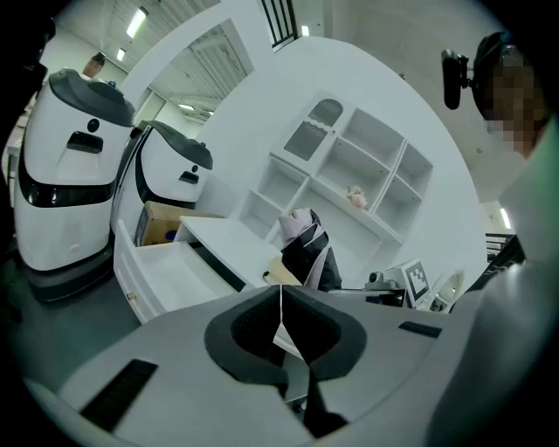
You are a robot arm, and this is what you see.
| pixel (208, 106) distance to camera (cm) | 295.8 |
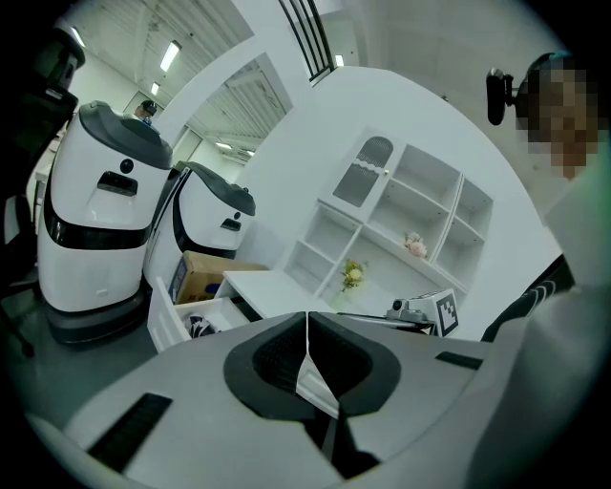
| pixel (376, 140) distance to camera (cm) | 78.5 |
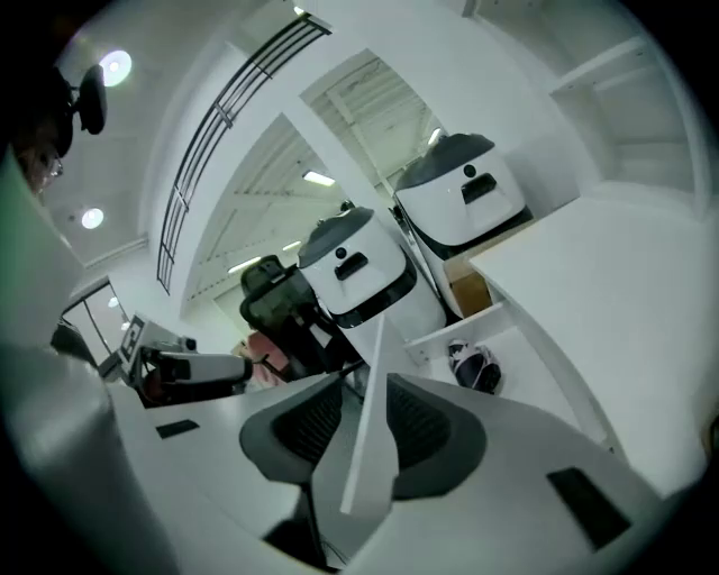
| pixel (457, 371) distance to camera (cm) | 30.9 |
